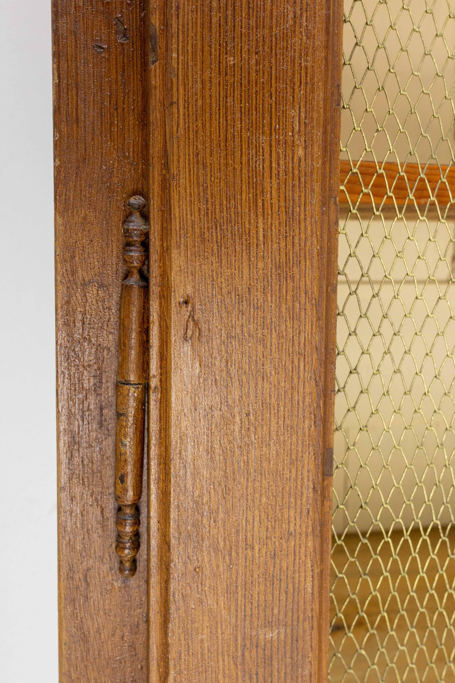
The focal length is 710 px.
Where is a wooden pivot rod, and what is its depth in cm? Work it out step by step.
Position in the image: (131, 390)
Endpoints: (126, 576), (137, 196)
Size in pixels = √((137 − 126)² + (576 − 196)²) = 380 px
Real size ≈ 17.0 cm
Distance from the camera = focal length × real size / size in pixels = 710 × 17.0 / 380 = 31.8 cm
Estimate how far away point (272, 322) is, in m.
0.317
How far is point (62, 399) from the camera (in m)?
0.324
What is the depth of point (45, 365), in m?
0.329
